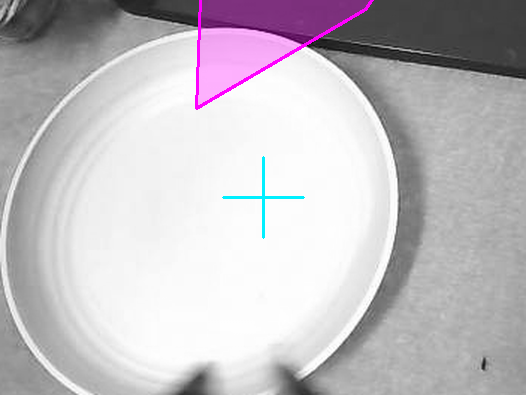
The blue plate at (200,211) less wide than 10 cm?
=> No.
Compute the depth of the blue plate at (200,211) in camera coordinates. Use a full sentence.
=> From the look of it, the blue plate at (200,211) is 35.1 cm from the camera.
